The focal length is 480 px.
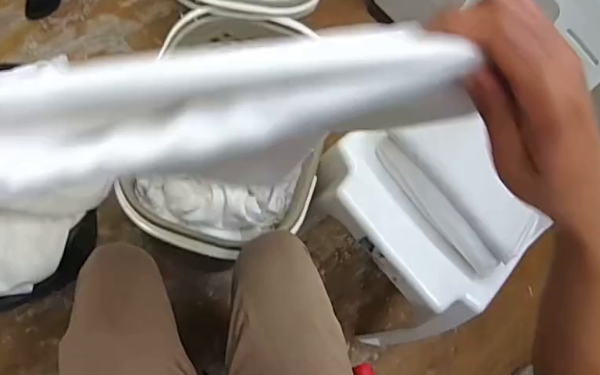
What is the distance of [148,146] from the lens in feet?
0.510

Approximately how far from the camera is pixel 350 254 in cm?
115.7

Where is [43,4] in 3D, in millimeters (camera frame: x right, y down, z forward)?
(-713, -530, 1160)

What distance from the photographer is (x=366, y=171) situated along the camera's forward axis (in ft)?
2.582

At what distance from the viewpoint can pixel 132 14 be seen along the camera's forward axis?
4.079 feet

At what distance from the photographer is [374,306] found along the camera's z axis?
1.122 metres

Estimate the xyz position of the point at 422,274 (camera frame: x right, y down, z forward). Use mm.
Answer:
(206, 141, 769)

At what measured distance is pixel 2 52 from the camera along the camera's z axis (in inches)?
43.59

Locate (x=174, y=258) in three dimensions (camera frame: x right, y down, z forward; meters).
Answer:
(-0.284, 0.164, 1.067)

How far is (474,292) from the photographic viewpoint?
73.9cm

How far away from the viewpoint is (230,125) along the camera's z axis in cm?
16.9

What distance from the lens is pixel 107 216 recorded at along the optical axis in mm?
1024
